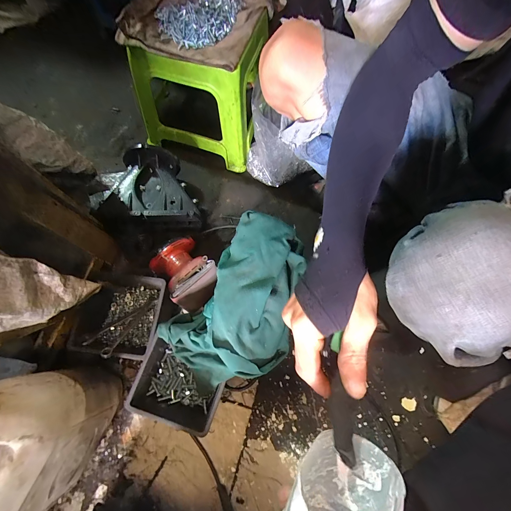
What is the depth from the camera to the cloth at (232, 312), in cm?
41.4
